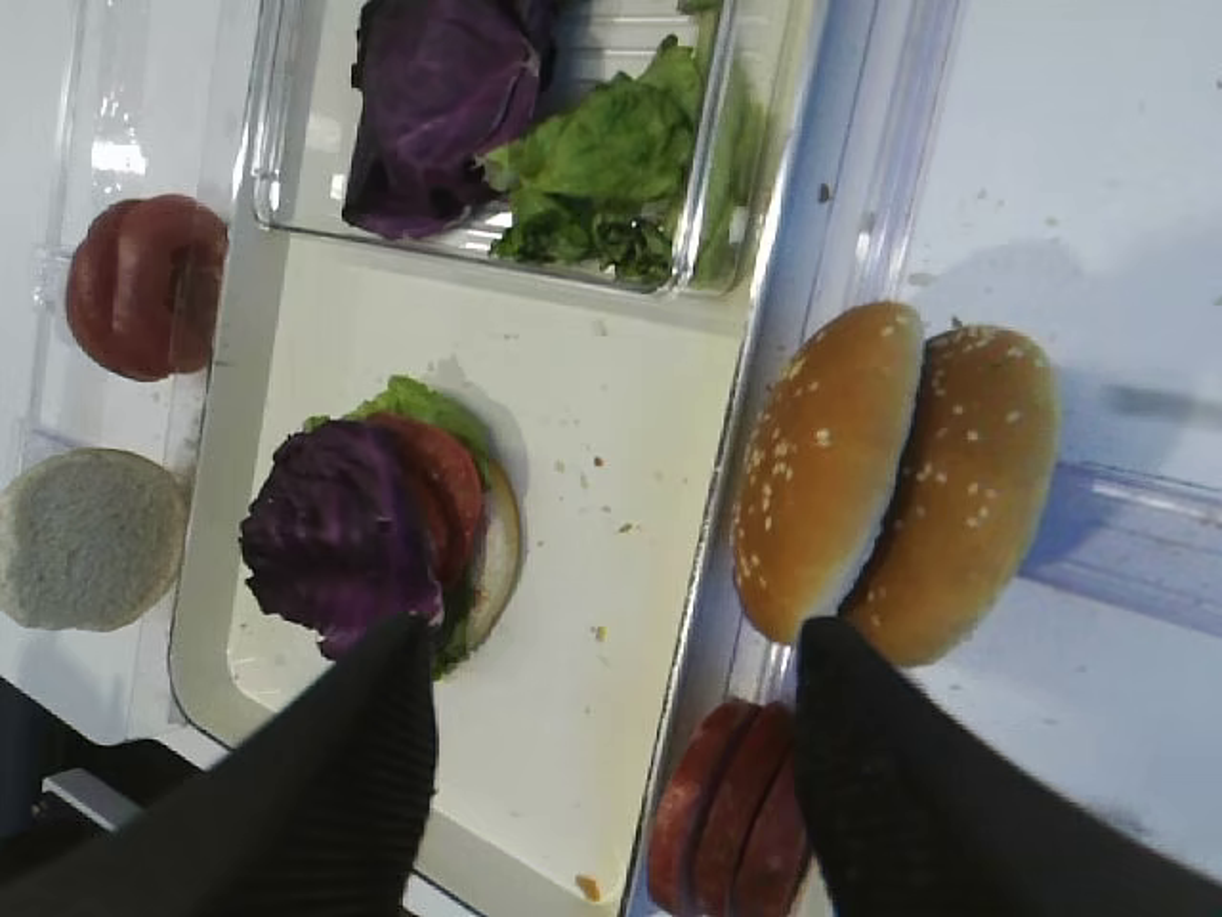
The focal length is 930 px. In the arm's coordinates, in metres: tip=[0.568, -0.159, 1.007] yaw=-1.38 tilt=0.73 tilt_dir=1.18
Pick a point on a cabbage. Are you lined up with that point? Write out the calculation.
Cabbage: at (333, 533)
Spot straight below the gripper: (903, 580)
Error right in the picture ≈ -0.205 m
Error up in the picture ≈ -0.005 m, after correcting for the viewing angle (in raw pixels, the point is above the landing spot)
Picture right, in the arm's axes = (cos(yaw), sin(yaw)) = (cos(-1.38), sin(-1.38)) = (0.190, -0.982)
Picture up, in the arm's axes = (-sin(yaw), cos(yaw)) = (0.982, 0.190)
Move = error right · picture right + error up · picture up = -0.205 · (0.190, -0.982) + (-0.005) · (0.982, 0.190) = (-0.044, 0.200) m
Goal = tip + move = (0.568, -0.159) + (-0.044, 0.200) = (0.524, 0.041) m
Length of the move = √((-0.044)² + 0.200²) = 0.205 m
Lined up (within 0.02 m)? 0.205 ≥ 0.02, so no
